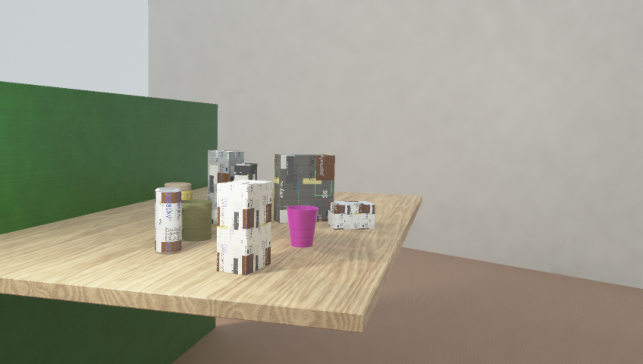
> What's the camera's distance to the mug at (x=196, y=220)?
(a) 4.3ft
(b) 2.3ft
(c) 8.0ft
(d) 1.2ft
a
> Is the spot at (x=382, y=199) more remote from the camera than the box at (x=303, y=183)?
(a) Yes
(b) No
a
> What's the camera depth reading for the spot at (x=258, y=259)?
(a) 2.0ft
(b) 1.1ft
(c) 0.7ft
(d) 3.5ft
d
> Quick one: depth of the spot at (x=99, y=139)?
(a) 2.2ft
(b) 3.5ft
(c) 8.6ft
(d) 5.5ft
d
